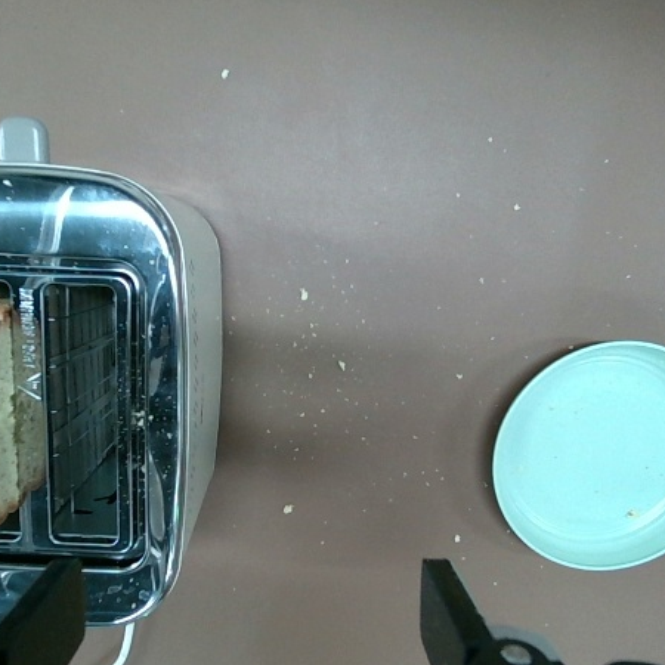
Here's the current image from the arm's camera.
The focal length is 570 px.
Operator: Are my finger tips less than 300 mm off from the blue plate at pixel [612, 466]? Return a boolean.
Robot: false
Operator: Are my fingertips within 240 mm of the toaster? Return a boolean.
Robot: true
